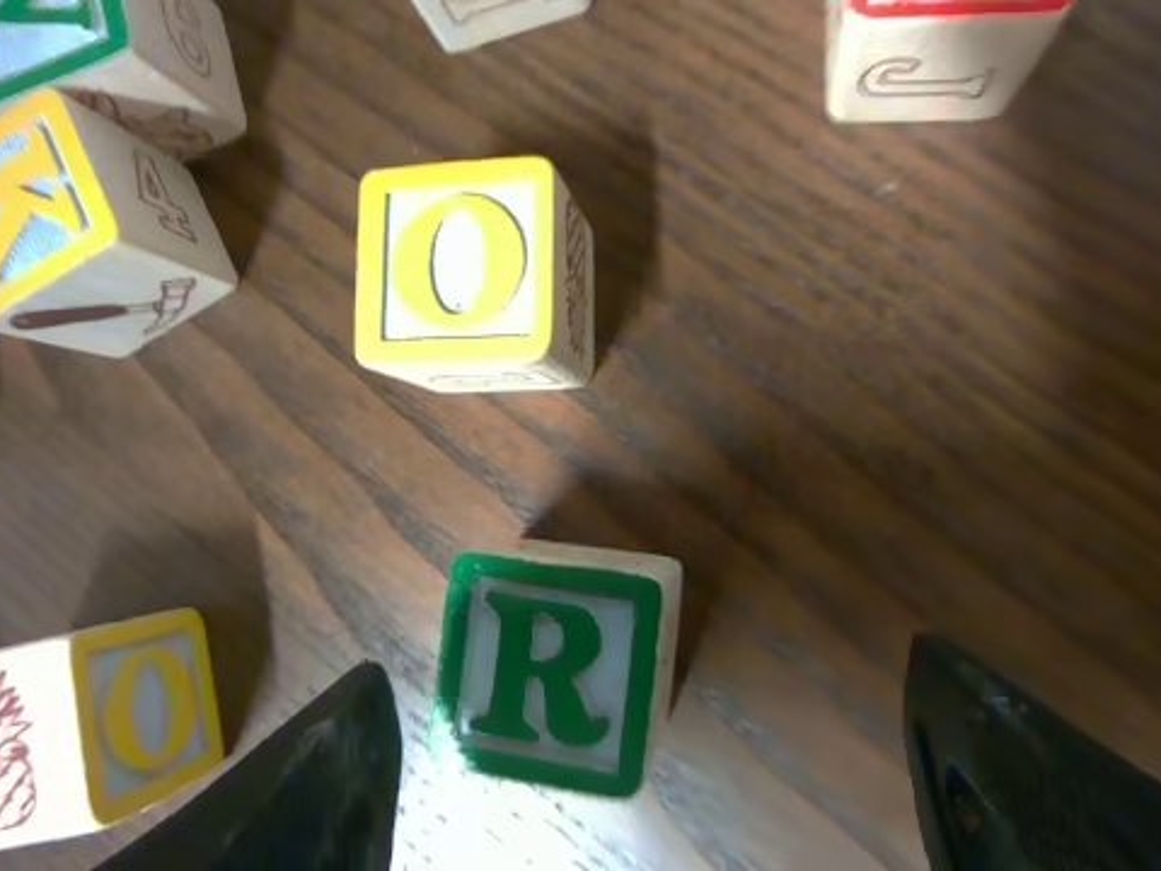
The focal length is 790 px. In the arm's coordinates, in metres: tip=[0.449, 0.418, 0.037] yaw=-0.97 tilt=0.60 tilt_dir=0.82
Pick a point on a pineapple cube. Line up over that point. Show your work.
Pineapple cube: at (64, 729)
Spot straight below the gripper: (636, 707)
Error right in the picture ≈ -0.085 m
Error up in the picture ≈ -0.006 m
Picture right, in the arm's axes = (cos(yaw), sin(yaw)) = (cos(-0.97), sin(-0.97)) = (0.565, -0.825)
Picture up, in the arm's axes = (-sin(yaw), cos(yaw)) = (0.825, 0.565)
Move = error right × picture right + error up × picture up = -0.085 × (0.565, -0.825) + (-0.006) × (0.825, 0.565) = (-0.053, 0.067) m
New position = tip + move = (0.449, 0.418) + (-0.053, 0.067) = (0.396, 0.485) m
Length of the move = √((-0.053)² + 0.067²) = 0.085 m
Lined up before the move (within 0.02 m)? 0.085 ≥ 0.02, so no
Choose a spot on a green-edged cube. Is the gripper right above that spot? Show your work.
Green-edged cube: at (564, 613)
Spot straight below the gripper: (636, 707)
Error right in the picture ≈ -0.009 m
Error up in the picture ≈ 0.012 m
Picture right, in the arm's axes = (cos(yaw), sin(yaw)) = (cos(-0.97), sin(-0.97)) = (0.565, -0.825)
Picture up, in the arm's axes = (-sin(yaw), cos(yaw)) = (0.825, 0.565)
Move = error right × picture right + error up × picture up = -0.009 × (0.565, -0.825) + 0.012 × (0.825, 0.565) = (0.005, 0.014) m
New position = tip + move = (0.449, 0.418) + (0.005, 0.014) = (0.454, 0.432) m
Length of the move = √(0.005² + 0.014²) = 0.015 m
Lined up (within 0.02 m)? 0.015 < 0.02, so yes
